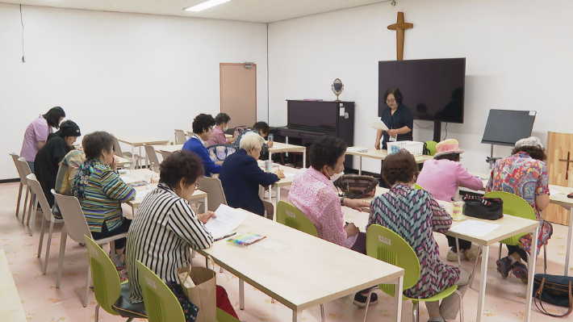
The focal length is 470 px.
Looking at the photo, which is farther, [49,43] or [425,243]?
[49,43]

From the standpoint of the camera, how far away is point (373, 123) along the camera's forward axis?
5789 millimetres

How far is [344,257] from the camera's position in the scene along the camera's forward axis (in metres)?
2.20

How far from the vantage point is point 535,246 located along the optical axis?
2.92m

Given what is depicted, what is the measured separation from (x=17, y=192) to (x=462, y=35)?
6.78 meters

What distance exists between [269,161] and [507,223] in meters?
2.27

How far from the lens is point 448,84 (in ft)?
20.2

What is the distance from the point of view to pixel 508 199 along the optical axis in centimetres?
338

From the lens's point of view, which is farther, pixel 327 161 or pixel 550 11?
pixel 550 11

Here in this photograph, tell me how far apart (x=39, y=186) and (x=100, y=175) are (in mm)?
807

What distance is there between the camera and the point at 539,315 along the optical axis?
315 cm

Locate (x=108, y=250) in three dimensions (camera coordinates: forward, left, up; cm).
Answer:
(458, 174, -87)

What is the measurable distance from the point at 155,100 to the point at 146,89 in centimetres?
26

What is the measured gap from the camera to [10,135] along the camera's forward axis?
7.74 metres

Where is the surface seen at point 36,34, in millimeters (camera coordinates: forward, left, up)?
(7742, 4125, 2093)

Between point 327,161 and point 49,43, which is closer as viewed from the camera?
point 327,161

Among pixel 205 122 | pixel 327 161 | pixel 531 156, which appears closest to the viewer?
pixel 327 161

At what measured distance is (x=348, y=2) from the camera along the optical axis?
7.33 m

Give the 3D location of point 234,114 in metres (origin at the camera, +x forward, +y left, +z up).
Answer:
(9.88, 1.10, 0.99)

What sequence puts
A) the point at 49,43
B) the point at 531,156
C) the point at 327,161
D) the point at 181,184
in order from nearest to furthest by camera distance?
the point at 181,184, the point at 327,161, the point at 531,156, the point at 49,43

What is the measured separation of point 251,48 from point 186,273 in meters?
8.38

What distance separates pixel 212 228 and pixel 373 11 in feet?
19.1

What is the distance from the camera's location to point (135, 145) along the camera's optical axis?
7.27 meters
